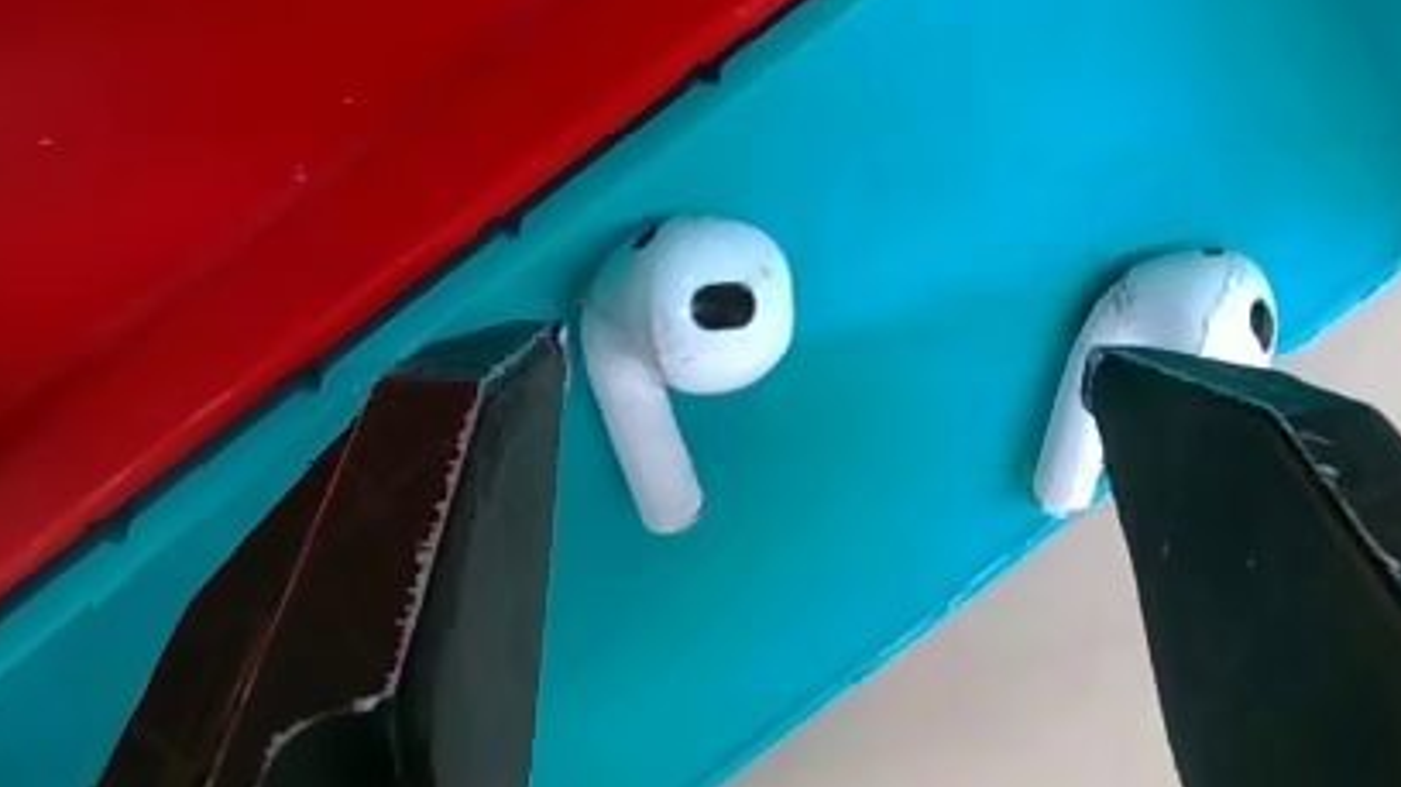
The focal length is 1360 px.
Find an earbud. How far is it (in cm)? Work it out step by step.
Position in the image: (688, 314)
Edges: (584, 316), (726, 391)
Apparent size = √((726 - 584)² + (391 - 316)²) = 161 px
Physical size ≈ 1.4 cm
Depth = focal length × physical size / apparent size = 1360 × 1.4 / 161 = 11.8 cm
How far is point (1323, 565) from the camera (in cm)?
7.3
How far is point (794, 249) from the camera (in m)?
0.124
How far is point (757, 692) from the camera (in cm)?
14.1
